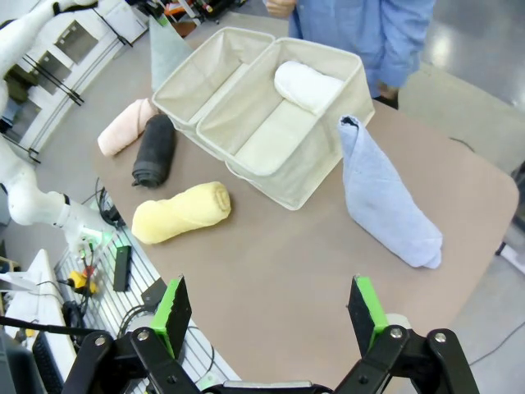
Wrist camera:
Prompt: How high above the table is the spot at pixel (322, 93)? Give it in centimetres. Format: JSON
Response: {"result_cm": 7.5}

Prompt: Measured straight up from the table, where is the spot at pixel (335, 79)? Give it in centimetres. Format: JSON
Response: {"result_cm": 7.8}

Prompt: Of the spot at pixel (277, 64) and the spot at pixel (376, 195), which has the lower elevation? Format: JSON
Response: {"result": "spot at pixel (277, 64)"}

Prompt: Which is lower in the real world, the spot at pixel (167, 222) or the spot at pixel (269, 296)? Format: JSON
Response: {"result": "spot at pixel (269, 296)"}

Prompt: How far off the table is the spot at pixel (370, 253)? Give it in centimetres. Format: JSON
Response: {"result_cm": 0.0}

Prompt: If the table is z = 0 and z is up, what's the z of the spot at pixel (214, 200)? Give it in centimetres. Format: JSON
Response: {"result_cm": 6.9}

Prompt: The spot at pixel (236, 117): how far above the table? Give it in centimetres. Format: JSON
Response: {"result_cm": 7.0}

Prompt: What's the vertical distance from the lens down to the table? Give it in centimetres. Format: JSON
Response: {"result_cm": 50.5}

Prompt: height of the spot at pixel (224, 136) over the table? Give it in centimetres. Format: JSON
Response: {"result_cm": 6.0}

